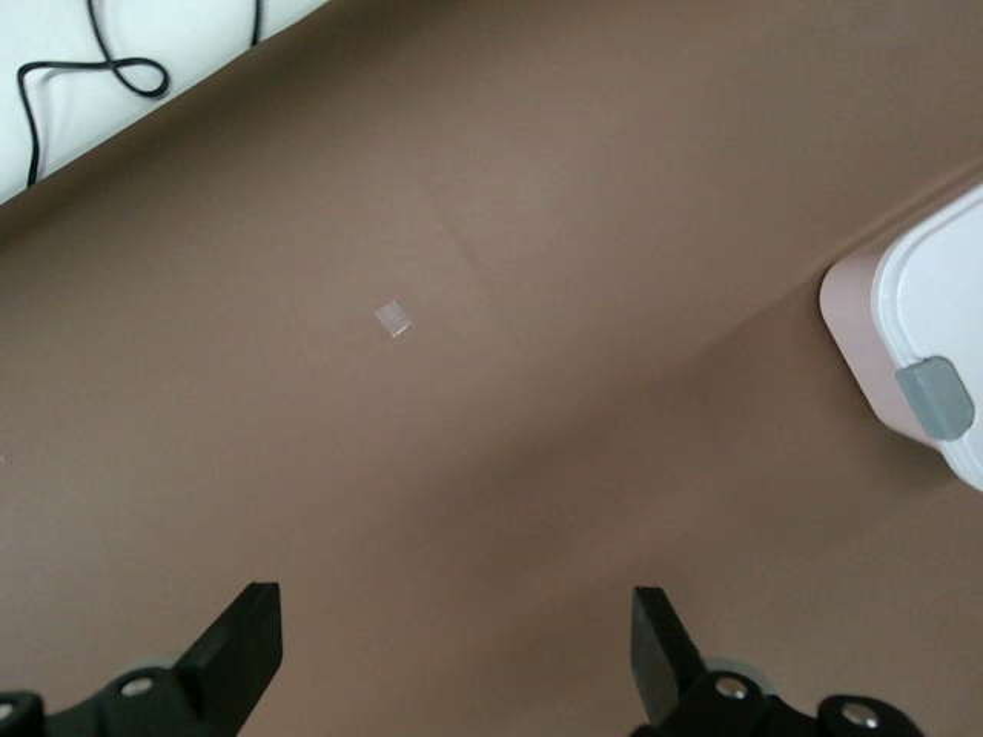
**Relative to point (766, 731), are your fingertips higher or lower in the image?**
higher

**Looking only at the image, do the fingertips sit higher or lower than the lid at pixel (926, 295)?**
lower

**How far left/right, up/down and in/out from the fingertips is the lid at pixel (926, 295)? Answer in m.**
0.329 to the right, 0.097 up and 0.283 forward

